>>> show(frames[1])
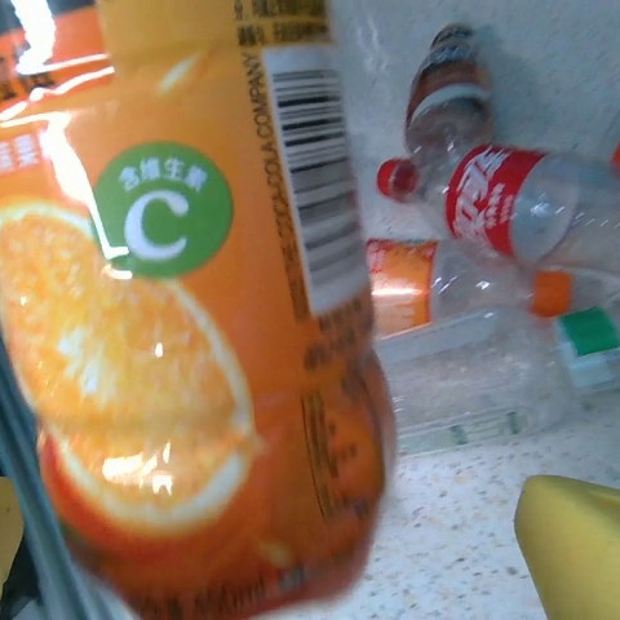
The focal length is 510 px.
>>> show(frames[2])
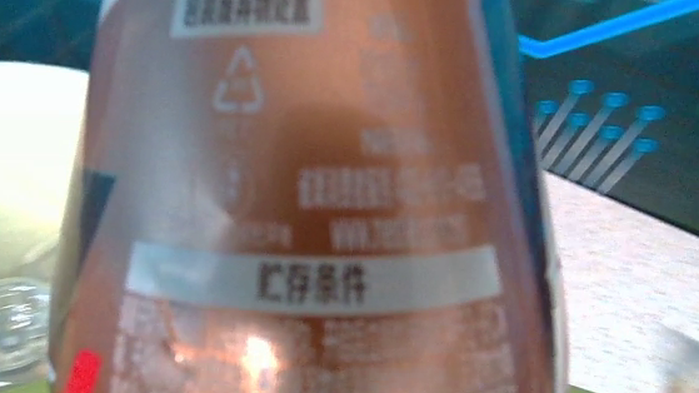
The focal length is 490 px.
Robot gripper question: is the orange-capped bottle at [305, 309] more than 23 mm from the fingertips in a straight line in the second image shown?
yes

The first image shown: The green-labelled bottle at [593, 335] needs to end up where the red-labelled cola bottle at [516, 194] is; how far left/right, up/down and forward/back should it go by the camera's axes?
left 16 mm, up 74 mm, forward 38 mm

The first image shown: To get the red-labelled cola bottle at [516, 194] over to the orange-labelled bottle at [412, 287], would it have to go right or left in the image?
left

